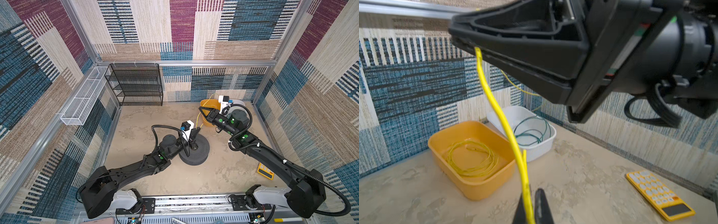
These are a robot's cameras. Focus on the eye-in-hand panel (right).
> The orange tub located at x=483, y=189 and the yellow calculator located at x=659, y=195: which of them is farther from the lens?
the yellow calculator
> What is the Euclidean distance between the surface at x=371, y=88 and the white tub located at x=538, y=150?
roughly 45.8 centimetres
> How far is the orange tub located at x=483, y=189 to the surface at x=609, y=72?
roughly 38.3 centimetres
> Is the surface at x=609, y=72 more remote from the camera than the white tub located at x=538, y=150? Write 1 for yes and 0 for no.
0
> Less than 30 centimetres between the lens and the surface at x=511, y=200? Write 1 for yes and 0 for no.
0
> is the surface at x=501, y=162 further away than 89 centimetres from cam
Write 1 for yes and 0 for no.
0
